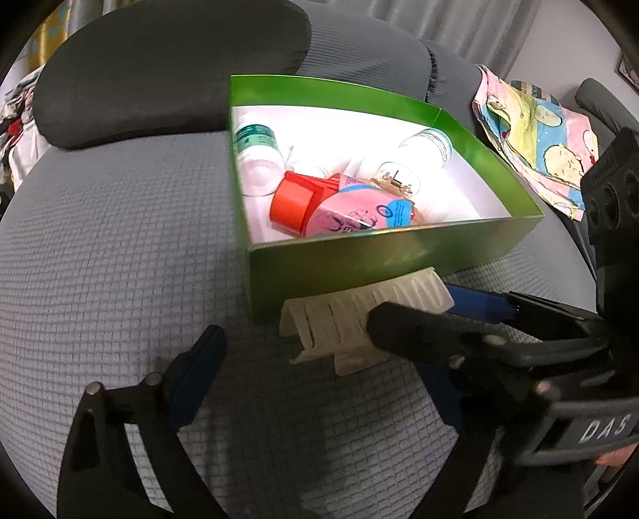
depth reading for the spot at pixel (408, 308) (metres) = 0.08
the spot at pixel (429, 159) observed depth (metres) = 0.20
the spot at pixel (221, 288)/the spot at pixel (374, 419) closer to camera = spot at pixel (374, 419)
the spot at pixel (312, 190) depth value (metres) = 0.13
